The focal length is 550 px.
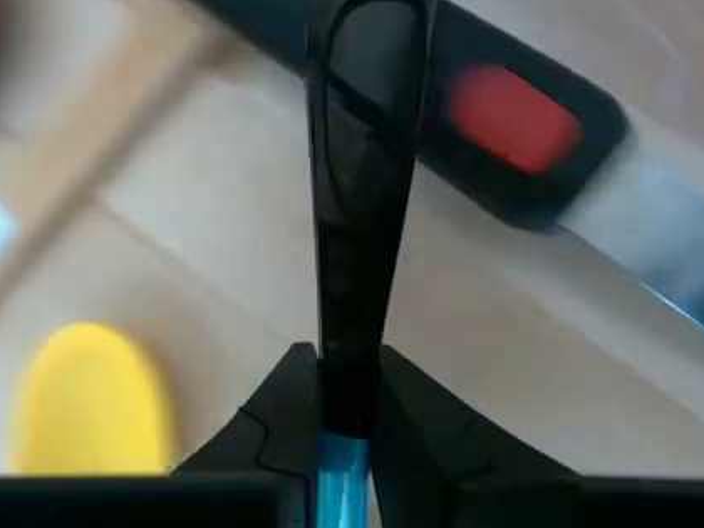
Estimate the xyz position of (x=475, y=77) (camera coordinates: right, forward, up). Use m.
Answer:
(0.020, 0.094, 0.031)

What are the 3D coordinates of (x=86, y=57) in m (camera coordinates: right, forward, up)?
(-0.070, 0.136, 0.054)

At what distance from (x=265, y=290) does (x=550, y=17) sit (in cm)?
8.8

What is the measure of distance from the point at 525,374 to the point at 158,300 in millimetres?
91

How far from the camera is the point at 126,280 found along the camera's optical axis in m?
0.138

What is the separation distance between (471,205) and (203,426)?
8.6 cm

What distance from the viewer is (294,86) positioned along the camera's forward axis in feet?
0.426

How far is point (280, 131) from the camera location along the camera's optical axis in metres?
0.131

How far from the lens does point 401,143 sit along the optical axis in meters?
0.077

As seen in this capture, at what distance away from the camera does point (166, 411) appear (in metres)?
0.127

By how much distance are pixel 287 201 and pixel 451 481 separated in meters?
0.087

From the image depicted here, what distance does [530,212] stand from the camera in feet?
0.317

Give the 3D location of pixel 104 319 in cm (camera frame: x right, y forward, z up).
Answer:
(-6.6, 13.9, -1.5)

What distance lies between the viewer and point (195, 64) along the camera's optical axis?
0.432ft

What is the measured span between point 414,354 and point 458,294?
17 millimetres

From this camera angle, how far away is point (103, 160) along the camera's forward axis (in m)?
0.135

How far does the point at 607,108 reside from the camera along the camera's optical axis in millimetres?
93

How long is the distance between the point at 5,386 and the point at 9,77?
0.283 feet
